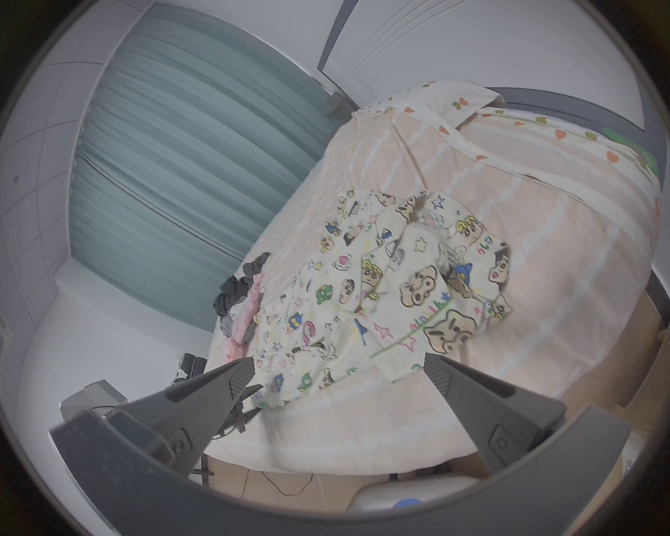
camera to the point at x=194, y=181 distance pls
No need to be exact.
123 cm
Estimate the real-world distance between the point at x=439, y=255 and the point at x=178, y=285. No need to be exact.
255 cm
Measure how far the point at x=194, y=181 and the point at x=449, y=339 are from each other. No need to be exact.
191 cm
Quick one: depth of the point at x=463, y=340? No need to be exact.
13 cm
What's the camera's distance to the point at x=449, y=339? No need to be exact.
14 cm
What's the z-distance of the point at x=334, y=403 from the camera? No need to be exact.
24 cm
